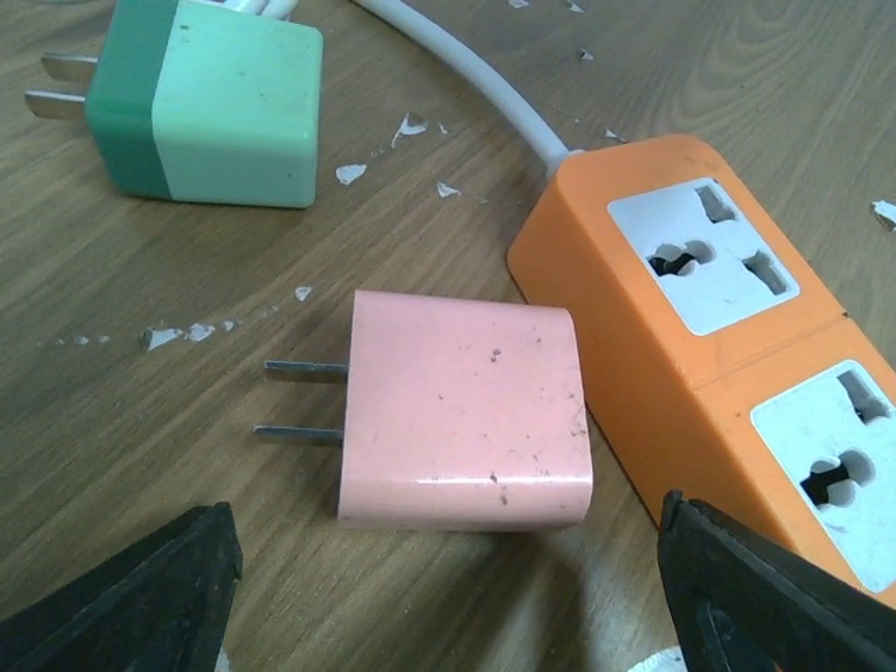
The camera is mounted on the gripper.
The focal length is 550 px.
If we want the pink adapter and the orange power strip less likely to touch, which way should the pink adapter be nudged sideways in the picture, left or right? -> left
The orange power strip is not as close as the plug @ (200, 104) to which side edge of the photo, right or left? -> left
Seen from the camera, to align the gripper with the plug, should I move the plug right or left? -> right
